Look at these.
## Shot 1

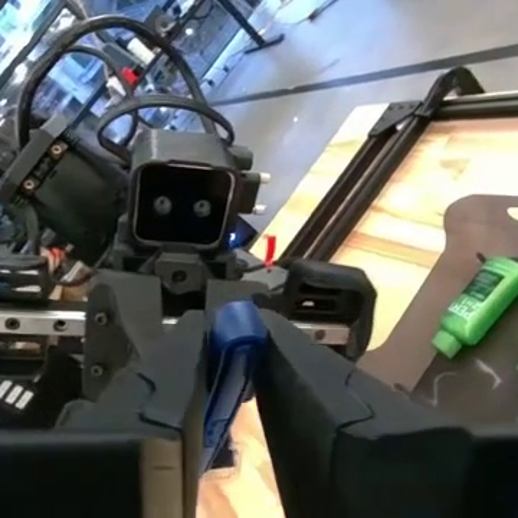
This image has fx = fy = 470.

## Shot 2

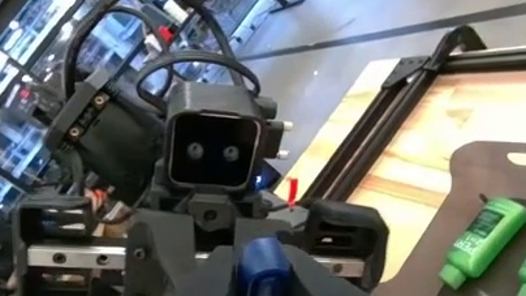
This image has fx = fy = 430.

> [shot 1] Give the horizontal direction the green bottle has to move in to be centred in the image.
left
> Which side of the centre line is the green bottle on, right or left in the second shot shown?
right
